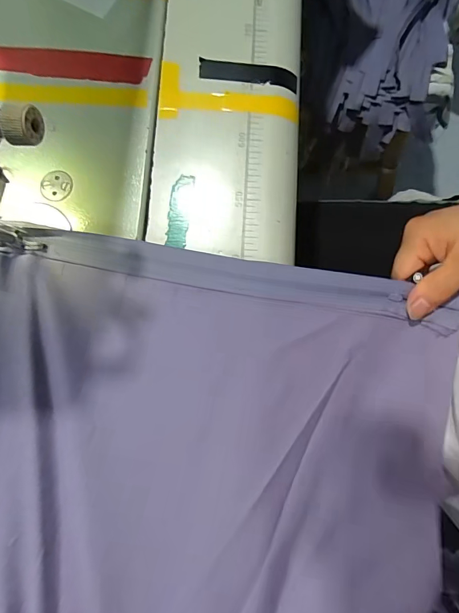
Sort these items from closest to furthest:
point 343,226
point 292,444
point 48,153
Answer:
point 292,444, point 48,153, point 343,226

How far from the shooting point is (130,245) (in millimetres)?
300

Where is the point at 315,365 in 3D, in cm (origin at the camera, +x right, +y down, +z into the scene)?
(6.4, 4.2, 29.2)

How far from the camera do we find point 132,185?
1.024 ft

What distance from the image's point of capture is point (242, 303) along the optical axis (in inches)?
11.60

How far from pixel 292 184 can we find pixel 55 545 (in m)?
0.300

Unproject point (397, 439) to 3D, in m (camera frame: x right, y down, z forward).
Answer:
(0.114, 0.088, 0.269)

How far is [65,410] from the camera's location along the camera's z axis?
0.297 m

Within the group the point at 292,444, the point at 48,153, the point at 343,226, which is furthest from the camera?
the point at 343,226

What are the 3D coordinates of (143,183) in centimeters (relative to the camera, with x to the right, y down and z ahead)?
(-6.7, -9.8, 31.2)

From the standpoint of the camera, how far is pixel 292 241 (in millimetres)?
298

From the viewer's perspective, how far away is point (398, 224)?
48.7 cm

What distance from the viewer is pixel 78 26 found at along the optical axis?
1.107 ft

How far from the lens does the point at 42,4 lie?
13.35 inches

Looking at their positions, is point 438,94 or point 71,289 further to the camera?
point 438,94

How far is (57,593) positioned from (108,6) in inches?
17.43

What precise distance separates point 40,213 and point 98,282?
0.074m

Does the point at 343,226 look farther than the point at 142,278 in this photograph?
Yes

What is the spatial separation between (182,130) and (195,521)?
284 mm

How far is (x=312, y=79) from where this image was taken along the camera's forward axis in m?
0.624

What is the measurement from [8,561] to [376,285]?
31.4cm

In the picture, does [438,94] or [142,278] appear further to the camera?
[438,94]

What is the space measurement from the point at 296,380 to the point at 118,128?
0.243m
